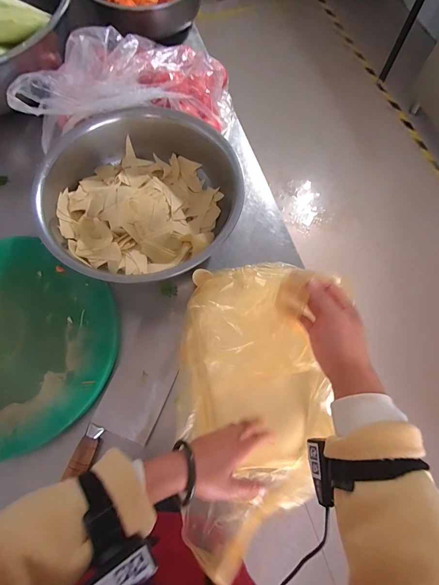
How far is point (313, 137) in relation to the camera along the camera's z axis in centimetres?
186.3

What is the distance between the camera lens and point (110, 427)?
0.559 meters

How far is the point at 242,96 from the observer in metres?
1.915

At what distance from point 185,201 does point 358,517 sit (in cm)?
61.0

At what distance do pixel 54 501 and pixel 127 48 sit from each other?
85.8 cm

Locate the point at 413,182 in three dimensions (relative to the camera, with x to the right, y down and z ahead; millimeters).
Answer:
(1044, -593, 1729)

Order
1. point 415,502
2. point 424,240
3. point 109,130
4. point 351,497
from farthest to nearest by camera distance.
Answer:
1. point 424,240
2. point 109,130
3. point 351,497
4. point 415,502

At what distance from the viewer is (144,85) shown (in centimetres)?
68.7

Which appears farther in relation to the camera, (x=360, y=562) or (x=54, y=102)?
(x=54, y=102)

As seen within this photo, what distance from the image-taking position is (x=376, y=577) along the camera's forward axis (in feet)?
0.894

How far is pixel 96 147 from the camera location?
665 millimetres

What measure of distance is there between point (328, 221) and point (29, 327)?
4.730ft

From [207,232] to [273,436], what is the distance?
416 millimetres

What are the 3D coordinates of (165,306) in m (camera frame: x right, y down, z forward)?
(-0.107, 0.028, 0.644)

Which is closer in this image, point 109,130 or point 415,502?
point 415,502

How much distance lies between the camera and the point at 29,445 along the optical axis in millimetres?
543

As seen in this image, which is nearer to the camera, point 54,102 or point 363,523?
point 363,523

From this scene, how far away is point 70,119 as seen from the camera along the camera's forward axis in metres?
0.703

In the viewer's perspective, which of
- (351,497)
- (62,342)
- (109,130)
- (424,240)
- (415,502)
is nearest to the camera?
(415,502)

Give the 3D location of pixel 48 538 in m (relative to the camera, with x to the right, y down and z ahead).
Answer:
(-0.154, 0.221, 0.290)

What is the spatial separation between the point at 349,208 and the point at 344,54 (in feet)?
3.762

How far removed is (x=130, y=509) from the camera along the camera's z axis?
1.083 ft

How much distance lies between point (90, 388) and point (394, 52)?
235.4cm
